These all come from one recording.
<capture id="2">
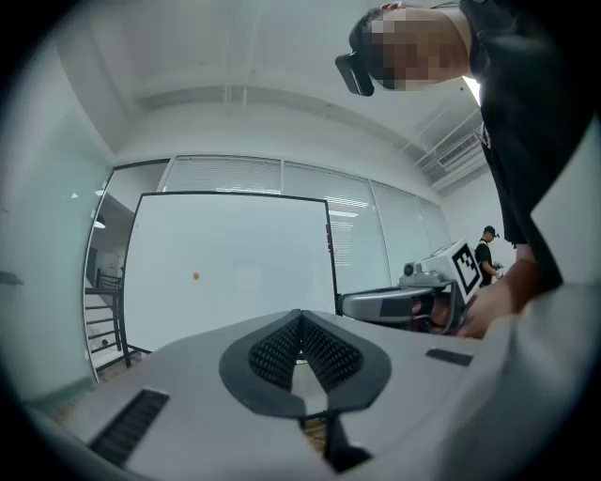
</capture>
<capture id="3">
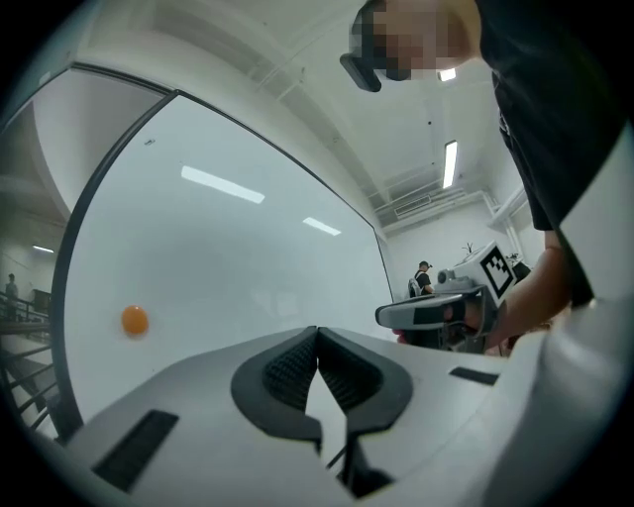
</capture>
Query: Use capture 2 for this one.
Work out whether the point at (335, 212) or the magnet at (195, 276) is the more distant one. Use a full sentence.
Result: Of the point at (335, 212) and the magnet at (195, 276), the camera is farther from the point at (335, 212).
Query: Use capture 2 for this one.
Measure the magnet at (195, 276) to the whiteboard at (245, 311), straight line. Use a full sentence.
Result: In the real scene, the magnet at (195, 276) and the whiteboard at (245, 311) are separated by 1.0 ft, point to point.
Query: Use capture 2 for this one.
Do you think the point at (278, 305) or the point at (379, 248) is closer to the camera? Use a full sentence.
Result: Of the point at (278, 305) and the point at (379, 248), the camera is closer to the point at (278, 305).
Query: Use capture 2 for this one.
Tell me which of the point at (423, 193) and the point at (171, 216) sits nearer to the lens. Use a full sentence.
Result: Comparing how far the point at (423, 193) and the point at (171, 216) are from the camera, the nearer is the point at (171, 216).
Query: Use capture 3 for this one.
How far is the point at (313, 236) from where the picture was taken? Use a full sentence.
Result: The distance from the camera to the point at (313, 236) is 1.4 ft.
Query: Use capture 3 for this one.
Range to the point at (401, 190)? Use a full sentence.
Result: The estimated depth of the point at (401, 190) from the camera is 10.5 ft.
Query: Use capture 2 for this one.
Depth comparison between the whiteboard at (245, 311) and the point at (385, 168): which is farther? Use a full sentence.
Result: Of the two, the whiteboard at (245, 311) and the point at (385, 168), the farther is the point at (385, 168).
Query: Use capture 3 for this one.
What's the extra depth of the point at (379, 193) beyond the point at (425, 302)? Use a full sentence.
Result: The range offset of the point at (379, 193) beyond the point at (425, 302) is 10.2 ft.
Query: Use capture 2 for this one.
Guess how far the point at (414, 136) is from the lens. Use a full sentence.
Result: Looking through the camera, the point at (414, 136) is about 5.8 ft away.
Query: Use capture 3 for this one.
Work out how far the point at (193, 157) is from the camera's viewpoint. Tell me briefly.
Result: The point at (193, 157) sits 0.6 ft from the camera.
